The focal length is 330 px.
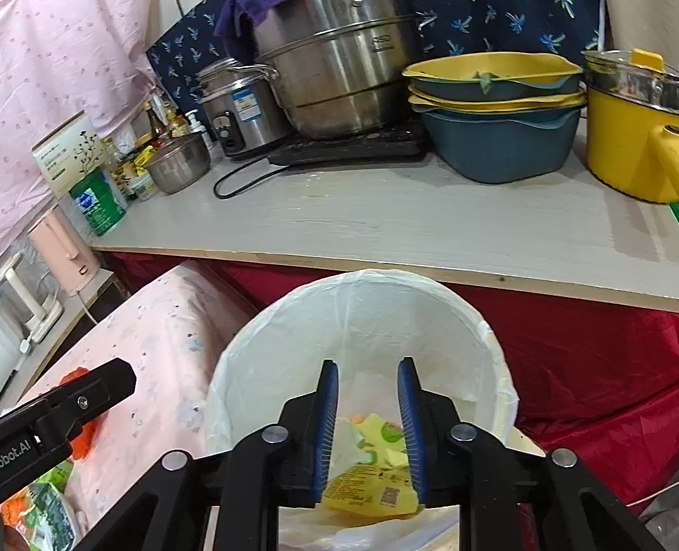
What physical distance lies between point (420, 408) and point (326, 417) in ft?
0.091

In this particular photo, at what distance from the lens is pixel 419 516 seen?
0.493ft

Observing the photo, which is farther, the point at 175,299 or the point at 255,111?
the point at 255,111

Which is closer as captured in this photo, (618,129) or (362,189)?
(618,129)

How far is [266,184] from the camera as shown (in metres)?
0.573

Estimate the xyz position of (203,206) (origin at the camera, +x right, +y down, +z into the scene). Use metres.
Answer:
(-0.269, -0.137, 0.611)

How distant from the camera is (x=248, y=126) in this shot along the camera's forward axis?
0.682m

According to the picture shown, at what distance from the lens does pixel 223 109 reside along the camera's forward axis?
2.169ft

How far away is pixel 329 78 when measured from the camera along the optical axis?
0.428 metres

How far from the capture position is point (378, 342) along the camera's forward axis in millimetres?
372

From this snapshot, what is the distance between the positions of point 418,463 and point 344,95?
0.494 metres

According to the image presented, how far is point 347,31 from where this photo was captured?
0.376 metres

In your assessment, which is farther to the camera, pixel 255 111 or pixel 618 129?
pixel 255 111

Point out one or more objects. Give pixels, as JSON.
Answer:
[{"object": "yellow wrapper", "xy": [371, 492]}]

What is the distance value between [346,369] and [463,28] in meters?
0.766

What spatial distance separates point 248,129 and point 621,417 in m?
0.947

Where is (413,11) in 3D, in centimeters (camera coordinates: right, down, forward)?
(10.4, -42.0, 39.4)

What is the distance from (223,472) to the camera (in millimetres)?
70
